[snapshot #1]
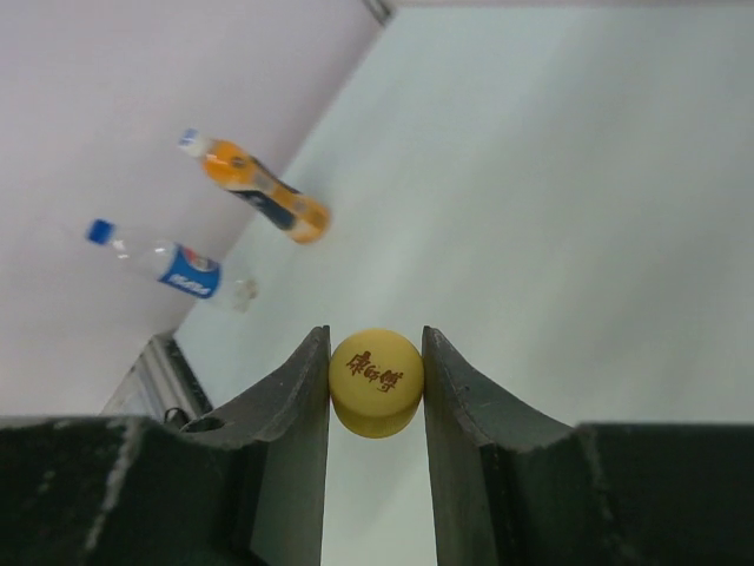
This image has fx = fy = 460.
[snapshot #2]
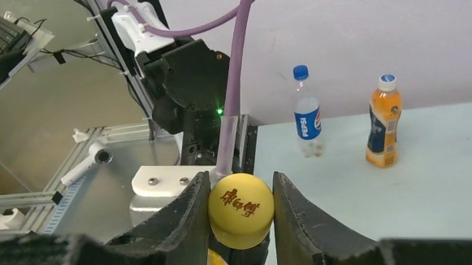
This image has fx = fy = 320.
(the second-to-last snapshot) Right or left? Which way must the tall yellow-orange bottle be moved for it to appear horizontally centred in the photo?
right
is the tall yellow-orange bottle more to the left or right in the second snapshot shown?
right
